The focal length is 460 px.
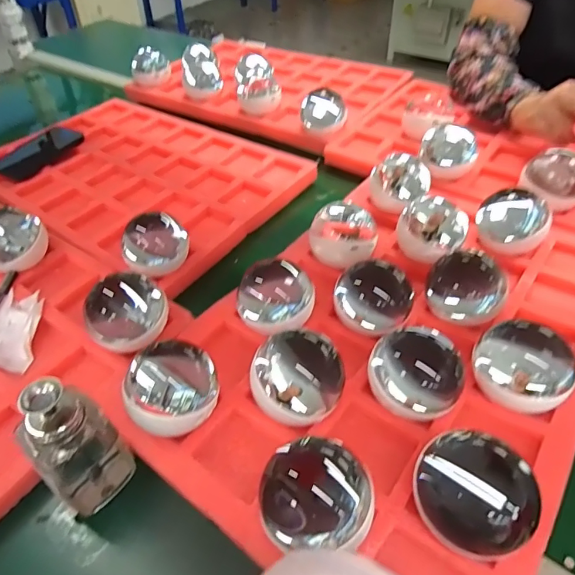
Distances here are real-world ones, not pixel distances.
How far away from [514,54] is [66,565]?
0.96 meters

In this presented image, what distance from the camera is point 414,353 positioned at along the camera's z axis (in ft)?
1.28

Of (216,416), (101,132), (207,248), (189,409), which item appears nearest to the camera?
(189,409)

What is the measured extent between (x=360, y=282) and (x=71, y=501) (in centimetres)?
31.1

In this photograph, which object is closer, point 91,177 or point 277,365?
point 277,365

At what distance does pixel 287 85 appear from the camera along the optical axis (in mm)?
914

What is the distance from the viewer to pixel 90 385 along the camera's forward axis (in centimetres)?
45.5

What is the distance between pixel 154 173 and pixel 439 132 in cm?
42.5

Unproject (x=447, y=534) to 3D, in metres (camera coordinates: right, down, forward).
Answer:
(0.106, 0.163, 0.318)

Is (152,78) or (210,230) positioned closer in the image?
(210,230)

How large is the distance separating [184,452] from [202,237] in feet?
0.94

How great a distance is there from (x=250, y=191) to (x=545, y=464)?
478 mm

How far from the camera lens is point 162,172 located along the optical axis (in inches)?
28.17

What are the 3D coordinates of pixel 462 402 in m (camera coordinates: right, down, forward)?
(0.154, 0.102, 0.421)

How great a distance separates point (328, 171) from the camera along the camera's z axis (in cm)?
81.4

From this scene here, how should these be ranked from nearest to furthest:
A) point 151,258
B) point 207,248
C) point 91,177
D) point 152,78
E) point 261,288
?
point 261,288
point 151,258
point 207,248
point 91,177
point 152,78

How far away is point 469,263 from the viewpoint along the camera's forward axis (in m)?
0.48

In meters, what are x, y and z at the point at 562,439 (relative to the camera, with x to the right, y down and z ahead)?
(0.221, 0.121, 0.387)

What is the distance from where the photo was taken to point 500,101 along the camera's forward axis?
2.353 ft

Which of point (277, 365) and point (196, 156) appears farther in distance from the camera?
point (196, 156)

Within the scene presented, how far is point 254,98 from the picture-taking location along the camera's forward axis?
81.9 cm

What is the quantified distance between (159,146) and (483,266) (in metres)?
0.56

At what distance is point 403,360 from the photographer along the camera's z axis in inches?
15.36
